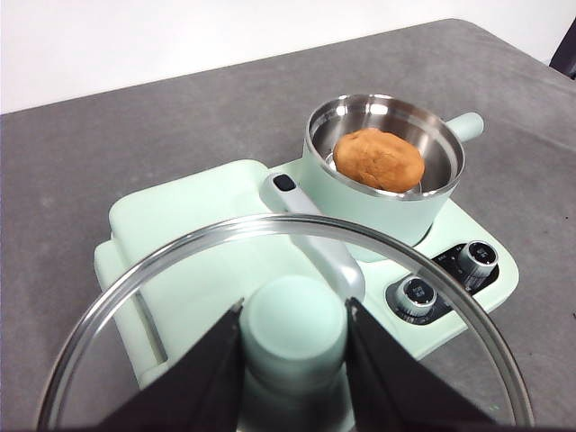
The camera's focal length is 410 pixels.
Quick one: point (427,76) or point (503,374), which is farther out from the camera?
point (427,76)

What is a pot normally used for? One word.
Cooking

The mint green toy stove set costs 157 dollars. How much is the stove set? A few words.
157 dollars

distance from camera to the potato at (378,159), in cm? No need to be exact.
39

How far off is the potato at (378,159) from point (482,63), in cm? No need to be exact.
61

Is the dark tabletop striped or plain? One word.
Plain

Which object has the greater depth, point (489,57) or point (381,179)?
point (489,57)

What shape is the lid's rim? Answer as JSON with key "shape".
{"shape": "round"}

